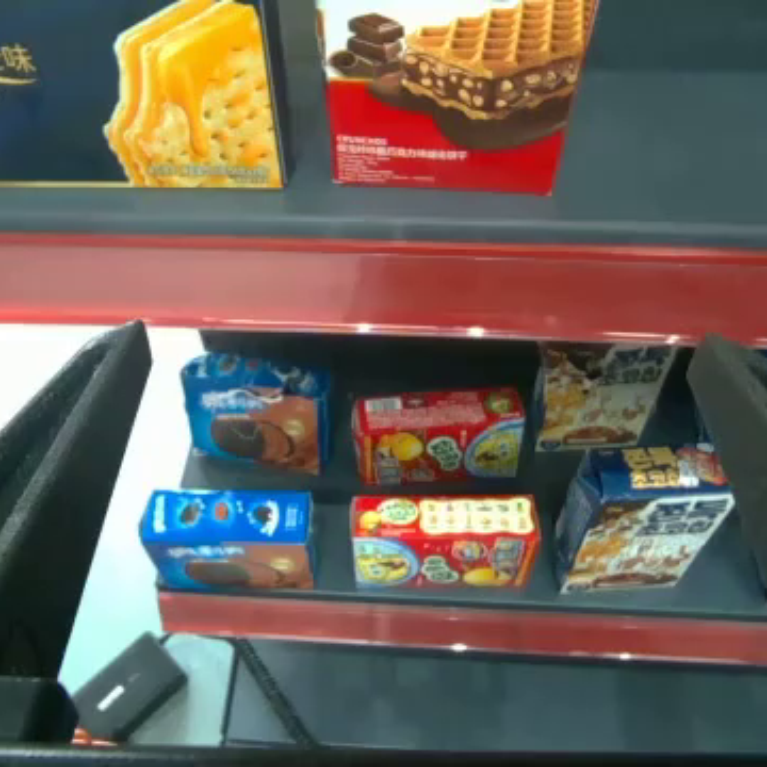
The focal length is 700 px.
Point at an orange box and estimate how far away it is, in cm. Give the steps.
Position in the image: (433, 540)
Endpoints: (352, 541), (537, 541)
Size in the image = 537 - 352 = 185 px
Real size ≈ 14.1 cm
Distance = focal length × real size / size in the image = 700 × 14.1 / 185 = 53.4 cm
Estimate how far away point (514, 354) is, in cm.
63.2
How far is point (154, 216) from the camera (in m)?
0.29
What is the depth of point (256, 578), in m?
0.56
